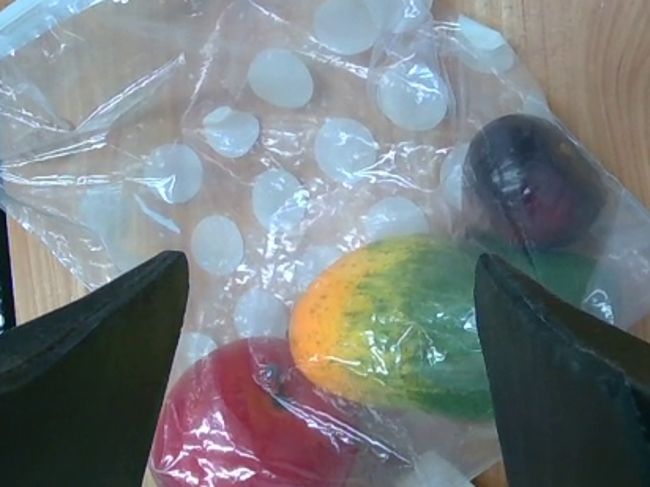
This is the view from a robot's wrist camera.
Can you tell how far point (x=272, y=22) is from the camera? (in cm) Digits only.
27.7
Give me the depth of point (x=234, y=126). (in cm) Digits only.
29.2
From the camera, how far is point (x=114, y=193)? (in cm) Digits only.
33.0
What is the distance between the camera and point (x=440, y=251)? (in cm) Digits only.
21.8
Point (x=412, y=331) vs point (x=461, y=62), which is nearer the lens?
point (x=412, y=331)
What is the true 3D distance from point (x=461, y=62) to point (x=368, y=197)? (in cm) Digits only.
7.0
